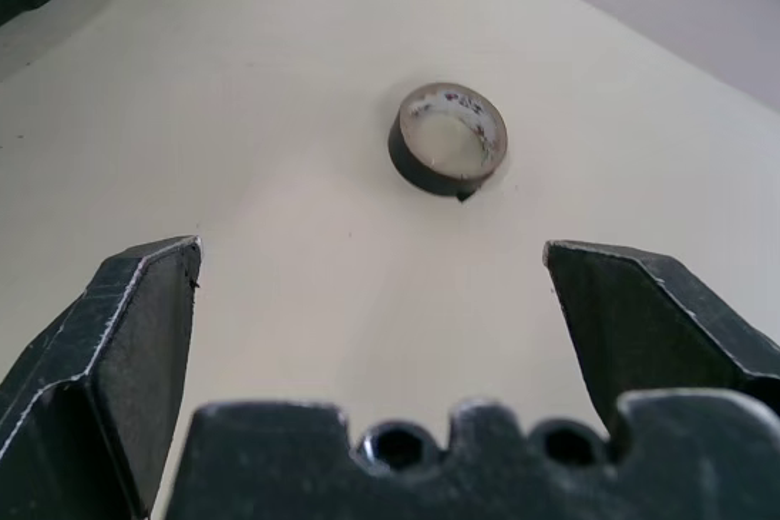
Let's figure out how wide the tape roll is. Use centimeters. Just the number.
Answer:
5.0
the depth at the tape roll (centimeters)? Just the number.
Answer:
27.0
